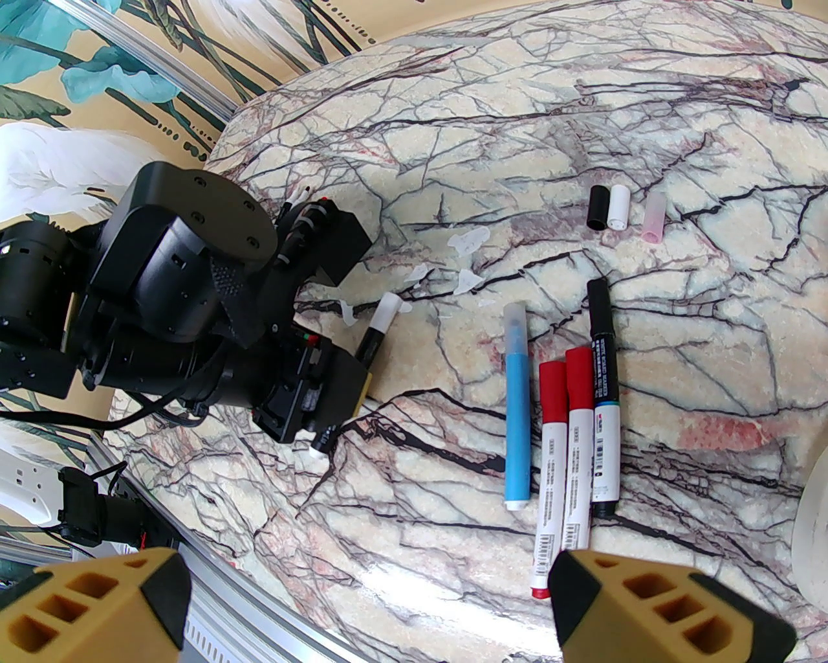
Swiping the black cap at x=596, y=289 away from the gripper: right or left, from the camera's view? right
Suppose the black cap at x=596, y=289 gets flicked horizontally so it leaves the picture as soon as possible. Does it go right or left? right
